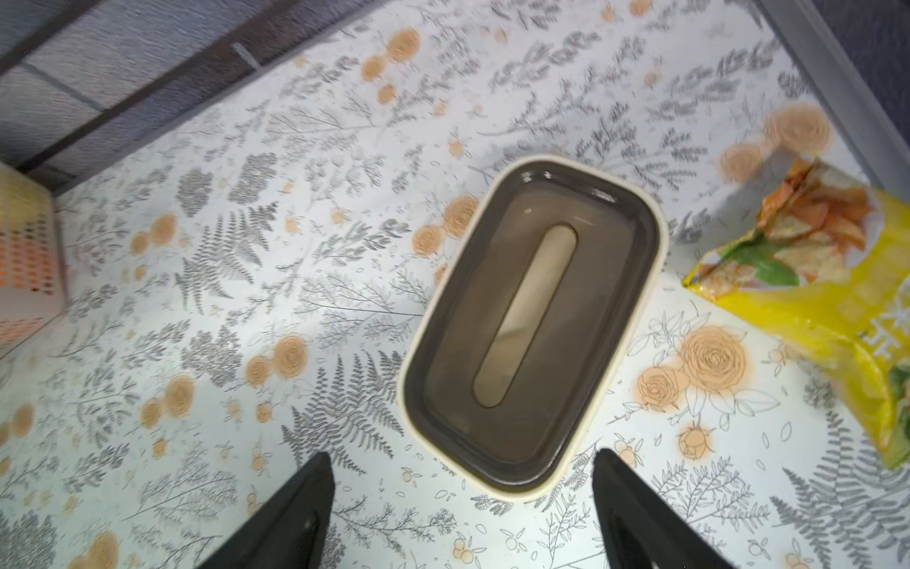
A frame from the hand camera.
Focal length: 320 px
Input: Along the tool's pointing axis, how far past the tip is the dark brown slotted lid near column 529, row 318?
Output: about 11.2 centimeters
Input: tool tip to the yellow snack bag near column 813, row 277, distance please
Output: about 22.6 centimeters
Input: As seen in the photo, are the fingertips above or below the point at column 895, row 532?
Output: above
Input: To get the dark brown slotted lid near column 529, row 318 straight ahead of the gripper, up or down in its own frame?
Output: down
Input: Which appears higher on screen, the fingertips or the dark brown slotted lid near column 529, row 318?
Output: the dark brown slotted lid near column 529, row 318
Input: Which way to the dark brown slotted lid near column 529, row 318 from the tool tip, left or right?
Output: right
